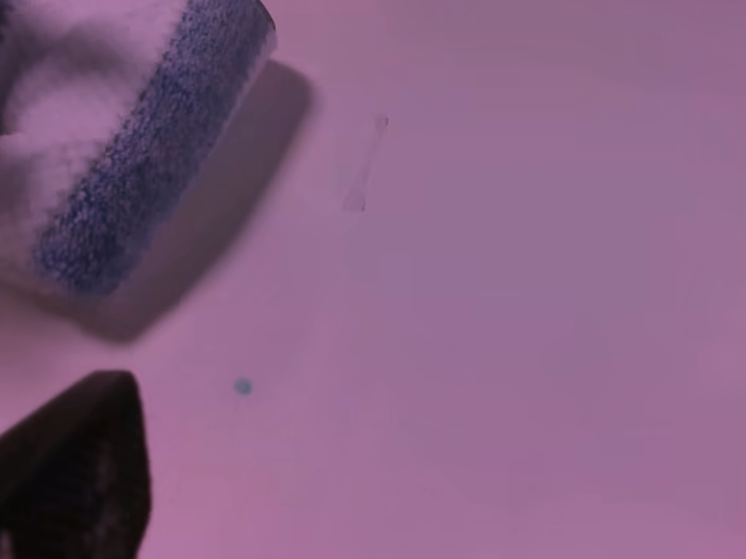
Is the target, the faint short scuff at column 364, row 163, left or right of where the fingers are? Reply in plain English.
Going by the photo, left.

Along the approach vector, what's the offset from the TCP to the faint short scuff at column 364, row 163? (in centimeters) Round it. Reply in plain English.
Approximately 36 cm.

